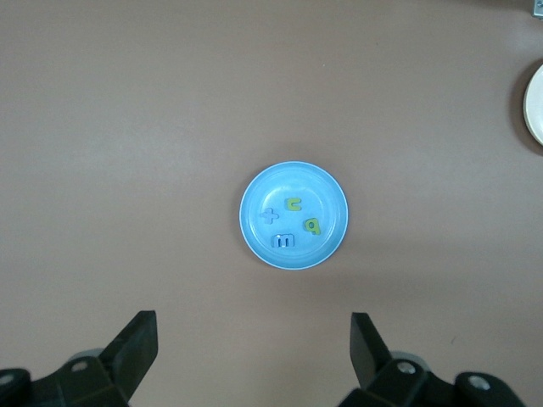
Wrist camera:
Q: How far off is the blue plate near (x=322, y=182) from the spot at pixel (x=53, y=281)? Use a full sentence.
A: Between the spot at pixel (x=53, y=281) and the blue plate near (x=322, y=182), the distance is 0.536 metres.
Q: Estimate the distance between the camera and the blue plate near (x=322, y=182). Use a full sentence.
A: In camera coordinates, the blue plate near (x=322, y=182) has a depth of 0.615 metres.
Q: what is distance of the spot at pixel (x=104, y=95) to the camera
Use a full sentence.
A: The camera is separated from the spot at pixel (x=104, y=95) by 0.595 metres.
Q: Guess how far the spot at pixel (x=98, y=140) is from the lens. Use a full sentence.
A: Seen from the camera, the spot at pixel (x=98, y=140) lies at a depth of 0.598 metres.
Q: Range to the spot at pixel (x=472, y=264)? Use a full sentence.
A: The depth of the spot at pixel (x=472, y=264) is 0.653 metres.
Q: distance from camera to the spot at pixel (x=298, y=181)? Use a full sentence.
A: The camera sees the spot at pixel (x=298, y=181) at a depth of 0.617 metres.
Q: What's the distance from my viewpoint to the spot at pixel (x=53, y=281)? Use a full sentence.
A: The camera depth at the spot at pixel (x=53, y=281) is 0.607 metres.
